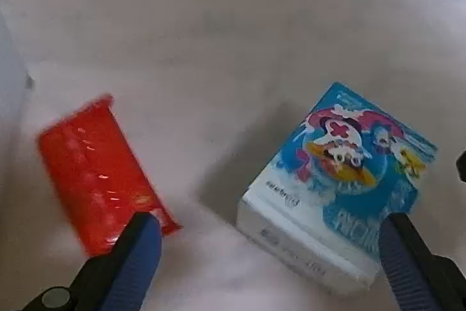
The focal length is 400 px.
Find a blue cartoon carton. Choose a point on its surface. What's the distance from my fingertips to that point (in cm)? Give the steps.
Where the fingertips would meet: pixel (269, 222), depth: about 13.1 cm
Blue cartoon carton: pixel (349, 167), depth: about 21.6 cm
Forward = object depth - fingertip depth = 21.6 - 13.1 = 8.5 cm
Right of the fingertips: about 4.4 cm
Down from the fingertips: about -0.8 cm
Distance = sqrt(forward^2 + right^2 + down^2) = sqrt(8.5^2 + 4.4^2 + (-0.8)^2) = 9.6 cm
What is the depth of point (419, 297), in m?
0.086
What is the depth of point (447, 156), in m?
0.315
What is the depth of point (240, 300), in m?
0.217
